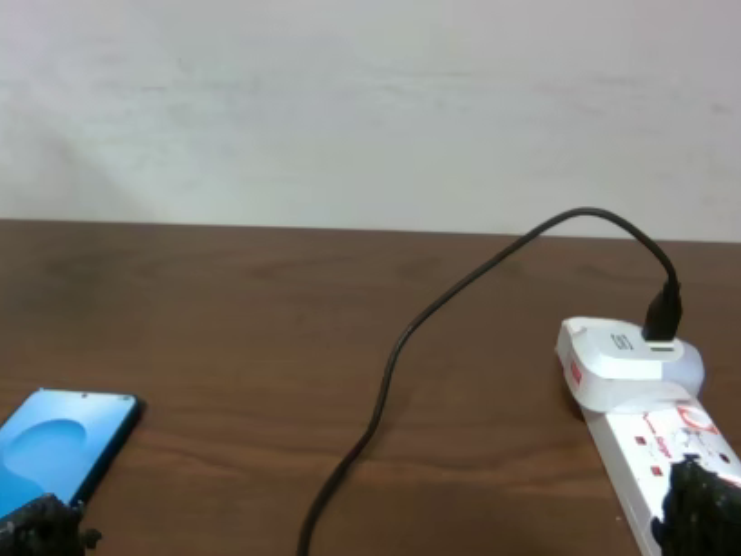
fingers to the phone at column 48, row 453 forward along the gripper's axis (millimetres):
196
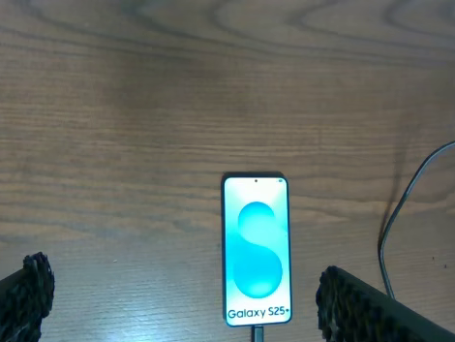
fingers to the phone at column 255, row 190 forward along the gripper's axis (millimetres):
230
